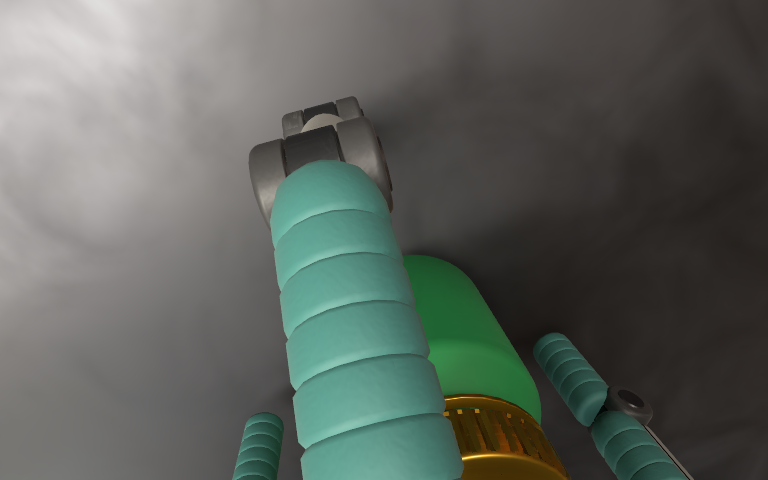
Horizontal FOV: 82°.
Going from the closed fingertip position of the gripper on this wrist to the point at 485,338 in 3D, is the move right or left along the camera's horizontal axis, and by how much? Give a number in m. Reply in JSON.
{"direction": "right", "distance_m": 0.029}

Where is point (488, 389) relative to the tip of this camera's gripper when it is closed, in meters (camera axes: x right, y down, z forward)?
(0.027, 0.011, -0.054)

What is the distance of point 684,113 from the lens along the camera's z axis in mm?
172

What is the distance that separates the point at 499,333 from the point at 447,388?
33mm

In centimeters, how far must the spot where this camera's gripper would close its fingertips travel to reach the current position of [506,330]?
6.3

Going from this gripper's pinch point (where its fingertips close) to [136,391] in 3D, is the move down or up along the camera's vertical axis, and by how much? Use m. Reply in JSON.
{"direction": "down", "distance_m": 0.037}

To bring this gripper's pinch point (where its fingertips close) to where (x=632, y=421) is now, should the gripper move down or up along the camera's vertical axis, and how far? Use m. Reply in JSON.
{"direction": "down", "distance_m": 0.028}

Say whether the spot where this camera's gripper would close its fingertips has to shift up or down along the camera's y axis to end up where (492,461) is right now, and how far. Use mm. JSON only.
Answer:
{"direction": "down", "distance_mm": 19}

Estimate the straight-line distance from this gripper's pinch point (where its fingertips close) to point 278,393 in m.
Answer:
0.07

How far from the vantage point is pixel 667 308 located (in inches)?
8.22

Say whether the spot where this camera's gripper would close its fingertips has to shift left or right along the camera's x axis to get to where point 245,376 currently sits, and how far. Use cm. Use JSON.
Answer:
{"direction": "left", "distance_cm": 6.3}

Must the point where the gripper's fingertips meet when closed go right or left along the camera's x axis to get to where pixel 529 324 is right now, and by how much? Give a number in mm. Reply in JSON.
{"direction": "right", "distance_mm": 65}

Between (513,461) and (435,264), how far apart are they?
8.5 centimetres

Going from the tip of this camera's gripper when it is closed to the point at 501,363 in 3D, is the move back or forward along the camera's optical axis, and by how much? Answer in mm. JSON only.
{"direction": "back", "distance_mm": 48}

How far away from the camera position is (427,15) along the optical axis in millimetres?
149

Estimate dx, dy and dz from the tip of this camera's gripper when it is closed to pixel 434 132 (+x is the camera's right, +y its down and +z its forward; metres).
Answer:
(0.017, -0.069, -0.009)

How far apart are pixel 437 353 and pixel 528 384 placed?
1.20 inches

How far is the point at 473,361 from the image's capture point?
123 mm

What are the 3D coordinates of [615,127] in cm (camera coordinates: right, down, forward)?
(8.9, -4.3, 17.1)

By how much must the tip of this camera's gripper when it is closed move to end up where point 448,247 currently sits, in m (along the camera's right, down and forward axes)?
(0.025, -0.026, 0.010)
